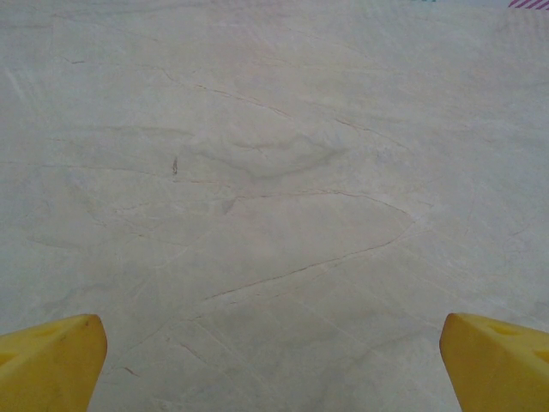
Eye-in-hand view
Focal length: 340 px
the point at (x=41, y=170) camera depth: 189 millimeters
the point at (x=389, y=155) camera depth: 216 millimeters
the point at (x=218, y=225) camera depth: 175 millimeters
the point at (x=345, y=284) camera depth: 161 millimeters
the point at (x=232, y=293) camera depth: 154 millimeters
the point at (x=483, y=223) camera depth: 188 millimeters
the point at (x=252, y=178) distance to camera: 196 millimeters
